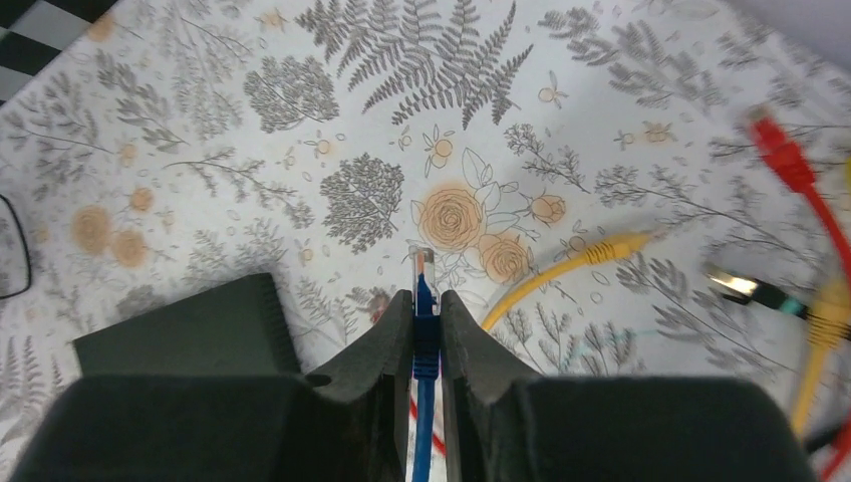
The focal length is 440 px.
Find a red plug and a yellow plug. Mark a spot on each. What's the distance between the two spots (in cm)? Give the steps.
Red plug: at (781, 153), depth ~ 19.8 cm
Yellow plug: at (828, 315), depth ~ 21.1 cm
Gap in the image plane ~ 8.4 cm
Depth gap = 21.1 - 19.8 = 1.3 cm
Total distance = sqrt(gap in the image plane**2 + depth gap**2) = sqrt(8.4**2 + 1.3**2) = 8.5 cm
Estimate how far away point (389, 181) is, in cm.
27.5
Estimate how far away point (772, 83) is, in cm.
22.2
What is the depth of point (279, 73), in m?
0.294
